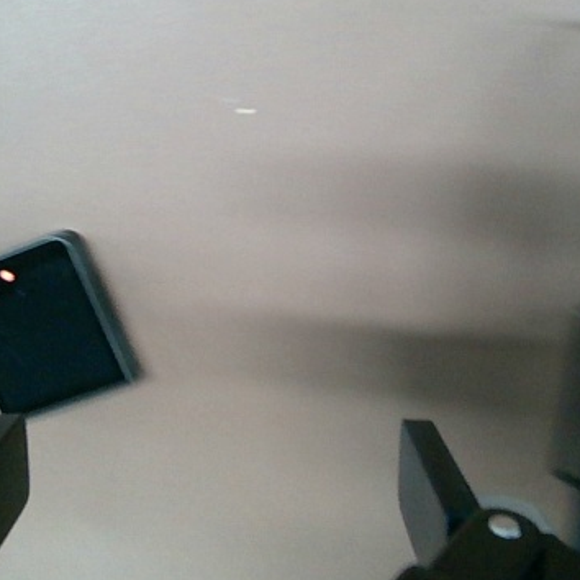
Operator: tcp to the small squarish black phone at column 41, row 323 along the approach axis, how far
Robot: 0.144 meters.
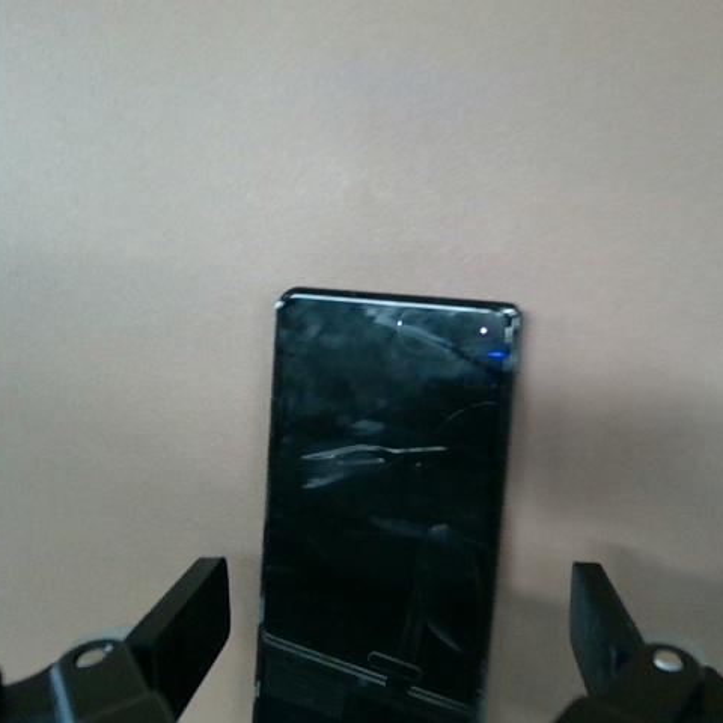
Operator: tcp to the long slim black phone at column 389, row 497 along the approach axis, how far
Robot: 0.012 meters.
